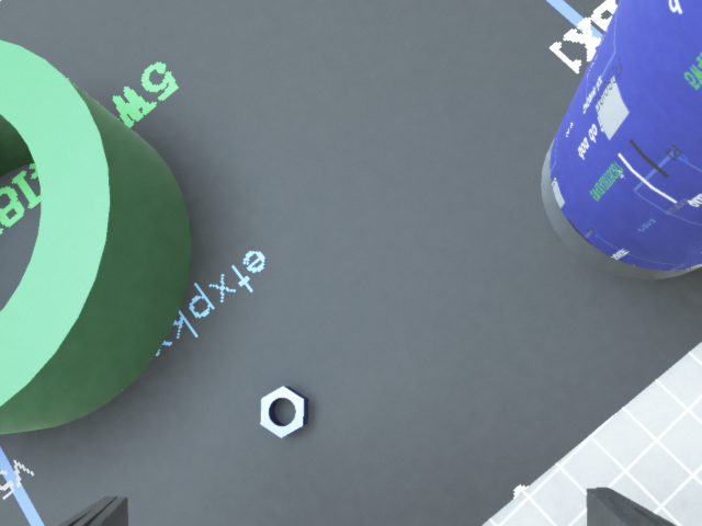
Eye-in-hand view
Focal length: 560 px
The gripper needs to line up with the nut @ x=270, y=411; what side-to-side move does that take?
Answer: 2.6 cm left
vertical offset, wrist-cam image, gripper line to the nut @ x=270, y=411
Answer: 0.8 cm up
How should I move, left or right, to get my gripper in line with the surface at x=398, y=317?
Answer: right
